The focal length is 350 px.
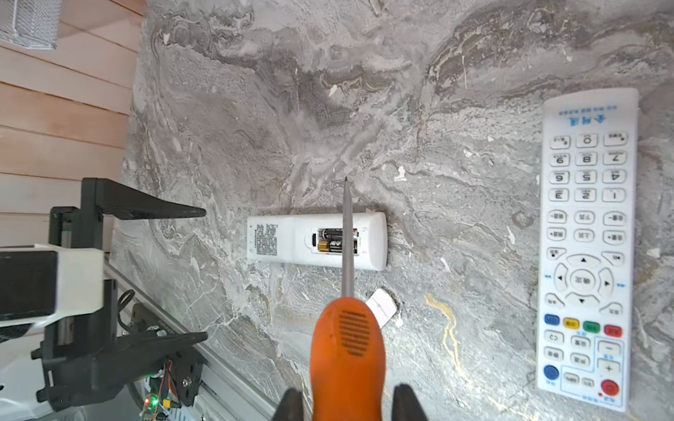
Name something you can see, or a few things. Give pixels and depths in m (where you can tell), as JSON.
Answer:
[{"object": "batteries", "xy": [337, 240]}, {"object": "orange-handled screwdriver", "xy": [347, 350], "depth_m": 0.084}]

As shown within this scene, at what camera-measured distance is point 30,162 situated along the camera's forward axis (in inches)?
24.60

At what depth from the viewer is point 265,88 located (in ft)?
1.407

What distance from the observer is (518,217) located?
0.255 m

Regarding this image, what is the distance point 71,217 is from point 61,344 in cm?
8.3

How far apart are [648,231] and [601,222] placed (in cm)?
3.2

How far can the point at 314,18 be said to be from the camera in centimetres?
38.3

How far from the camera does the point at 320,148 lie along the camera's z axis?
37.1 centimetres

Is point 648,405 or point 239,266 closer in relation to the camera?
point 648,405

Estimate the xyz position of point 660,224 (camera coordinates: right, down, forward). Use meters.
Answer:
(0.197, 0.008, 0.208)

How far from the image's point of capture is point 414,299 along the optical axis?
301mm

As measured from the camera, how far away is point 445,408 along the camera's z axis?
282 mm

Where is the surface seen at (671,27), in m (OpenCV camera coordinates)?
(0.205, -0.105, 0.208)

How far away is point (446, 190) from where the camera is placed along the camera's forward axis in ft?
0.946

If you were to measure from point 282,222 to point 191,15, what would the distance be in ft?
1.233

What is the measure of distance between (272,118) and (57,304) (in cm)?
28.9

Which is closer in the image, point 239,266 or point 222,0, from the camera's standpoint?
point 239,266

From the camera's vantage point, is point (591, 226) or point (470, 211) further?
point (470, 211)
